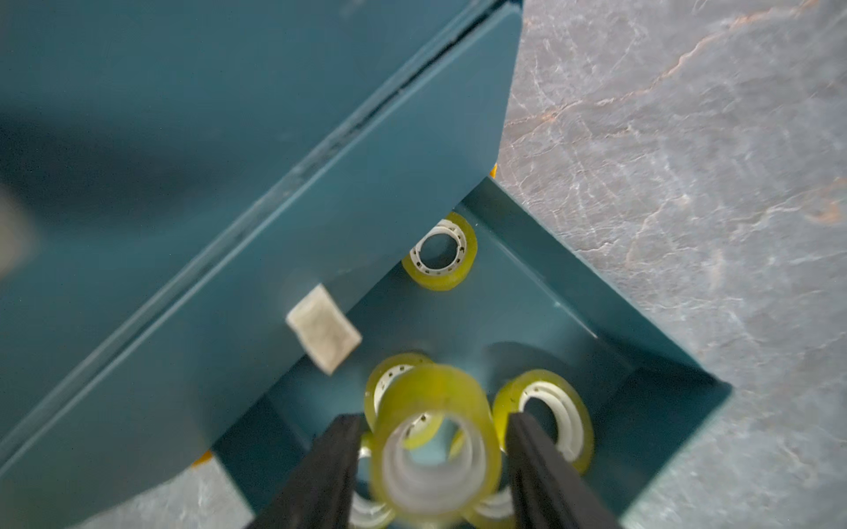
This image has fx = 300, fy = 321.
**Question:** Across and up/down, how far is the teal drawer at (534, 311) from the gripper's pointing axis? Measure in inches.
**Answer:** 2.7 in to the right, 1.0 in down.

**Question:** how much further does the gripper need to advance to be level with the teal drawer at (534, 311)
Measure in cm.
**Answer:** Approx. 9.5 cm.

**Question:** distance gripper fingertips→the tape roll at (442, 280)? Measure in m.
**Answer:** Approx. 0.102 m.

